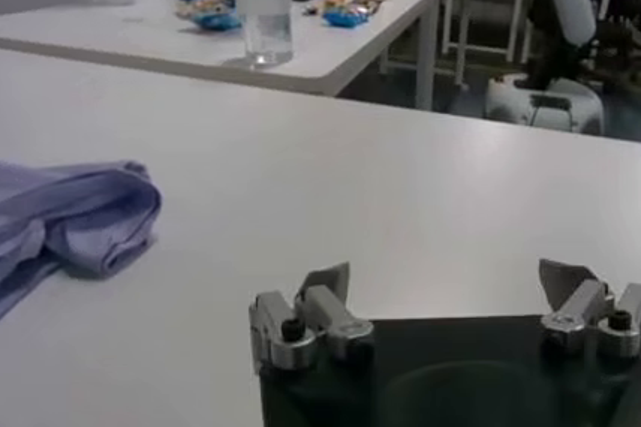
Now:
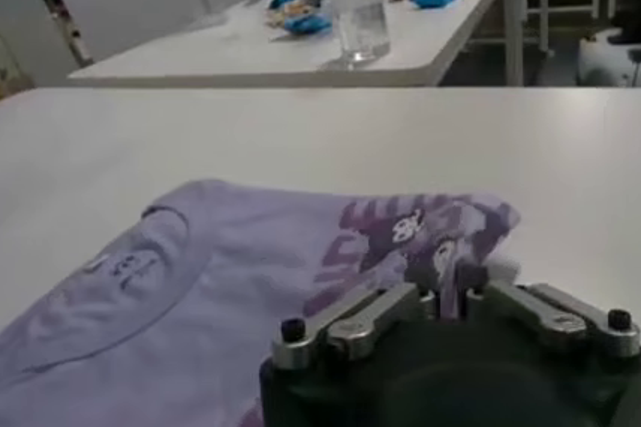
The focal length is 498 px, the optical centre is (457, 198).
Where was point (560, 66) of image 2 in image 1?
[471, 100]
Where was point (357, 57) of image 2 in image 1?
[259, 60]
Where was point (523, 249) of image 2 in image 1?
[362, 230]
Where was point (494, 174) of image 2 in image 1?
[356, 172]
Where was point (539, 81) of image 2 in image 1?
[451, 110]
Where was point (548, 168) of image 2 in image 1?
[401, 173]
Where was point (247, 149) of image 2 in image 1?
[136, 125]
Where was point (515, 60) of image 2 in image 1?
[425, 87]
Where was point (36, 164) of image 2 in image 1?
out of view
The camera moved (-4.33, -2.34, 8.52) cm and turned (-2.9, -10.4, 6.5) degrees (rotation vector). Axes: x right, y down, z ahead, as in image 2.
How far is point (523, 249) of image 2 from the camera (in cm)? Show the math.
Same point in image 1: (362, 230)
Lens distortion: small
Without the rotation = (362, 230) rotated by (2.9, 10.4, -6.5) degrees = (456, 210)
Shift in x = 456 - 523 = -67 px
Pixels from centre = 456 - 457 = -1 px
Depth = (focal length * move right - pixels from centre * move ahead) / shift = (498 * (-4.33) - (-1) * 8.52) / (-67) = (-2156.34 - (-8.52)) / (-67) = -2147.82 / (-67) = 32.1 cm
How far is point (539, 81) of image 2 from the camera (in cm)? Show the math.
Same point in image 1: (451, 110)
Lens distortion: small
Without the rotation = (451, 110) rotated by (2.9, 10.4, -6.5) degrees = (531, 79)
Shift in x = 531 - 539 = -8 px, too small to triangulate
Depth: about 264.1 cm
